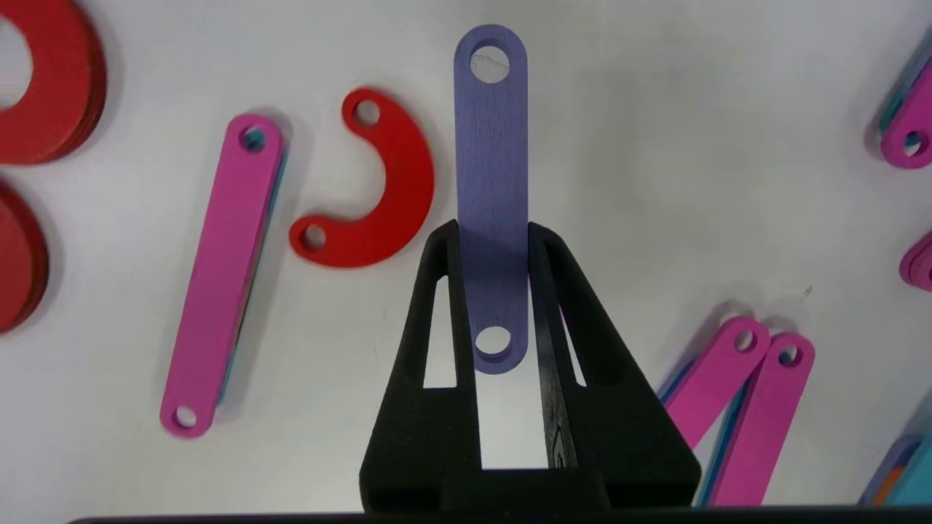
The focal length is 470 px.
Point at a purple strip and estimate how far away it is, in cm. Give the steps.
Pixel: (490, 145)
Edges: (457, 199), (527, 199)
Apparent span = 527 - 457 = 70 px
Actual span ~ 1.8 cm
Distance = focal length * actual span / apparent span = 470 * 1.8 / 70 = 12.1 cm
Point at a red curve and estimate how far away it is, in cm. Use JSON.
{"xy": [384, 207], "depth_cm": 17.7}
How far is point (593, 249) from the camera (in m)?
0.18
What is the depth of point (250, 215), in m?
0.17
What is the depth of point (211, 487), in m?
0.20
